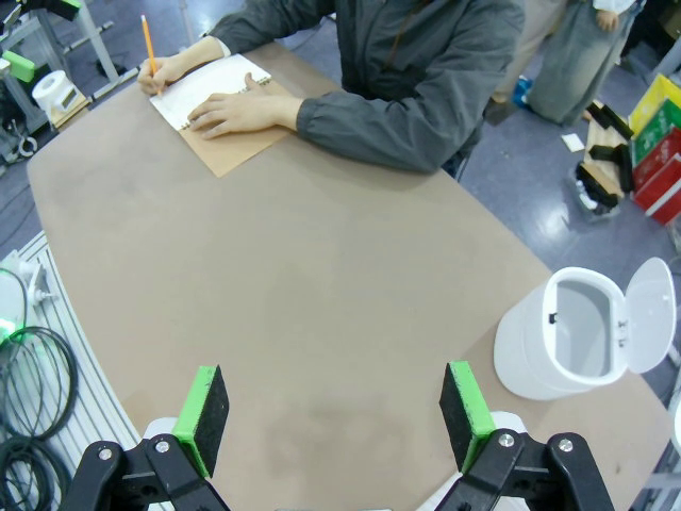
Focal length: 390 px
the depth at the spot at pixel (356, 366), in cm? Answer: Approximately 47.1 centimeters
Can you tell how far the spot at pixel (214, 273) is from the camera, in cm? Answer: Approximately 51.8 centimeters
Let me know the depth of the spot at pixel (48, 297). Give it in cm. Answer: Approximately 62.6 centimeters
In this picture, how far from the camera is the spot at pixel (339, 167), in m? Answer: Approximately 0.597 meters
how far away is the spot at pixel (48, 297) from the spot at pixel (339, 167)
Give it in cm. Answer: Approximately 63.3 centimeters
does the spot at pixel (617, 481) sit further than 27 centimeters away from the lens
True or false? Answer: True
